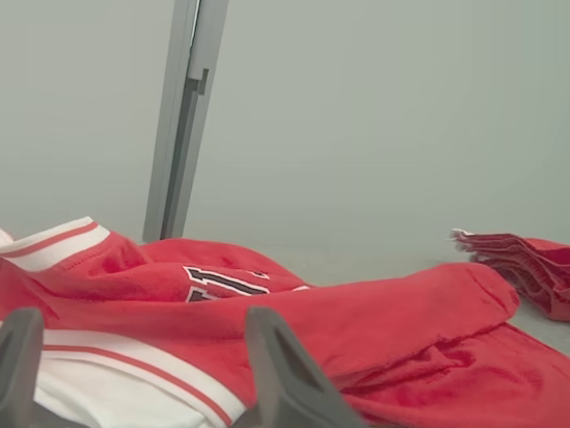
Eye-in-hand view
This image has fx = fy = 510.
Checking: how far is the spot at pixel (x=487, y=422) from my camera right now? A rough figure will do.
12 inches
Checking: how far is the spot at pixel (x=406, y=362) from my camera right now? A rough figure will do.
13 inches
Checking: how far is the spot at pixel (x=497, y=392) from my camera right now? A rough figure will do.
13 inches
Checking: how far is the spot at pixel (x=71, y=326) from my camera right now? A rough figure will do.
9 inches
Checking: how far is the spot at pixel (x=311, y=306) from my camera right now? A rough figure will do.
11 inches
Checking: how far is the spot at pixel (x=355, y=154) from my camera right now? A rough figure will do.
36 inches
